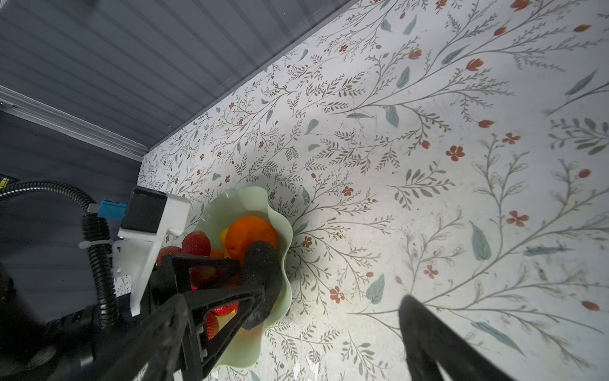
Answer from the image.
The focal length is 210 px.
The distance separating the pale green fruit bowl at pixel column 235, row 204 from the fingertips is 28.2 centimeters.
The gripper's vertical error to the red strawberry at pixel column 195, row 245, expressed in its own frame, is 10.3 centimeters down.
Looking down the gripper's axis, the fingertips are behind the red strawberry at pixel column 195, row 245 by 15.6 centimeters.
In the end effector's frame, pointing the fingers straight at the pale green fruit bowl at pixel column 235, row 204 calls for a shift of 9.4 centimeters to the left and 10.0 centimeters down.
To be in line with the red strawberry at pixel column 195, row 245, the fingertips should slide 12.5 centimeters to the left.
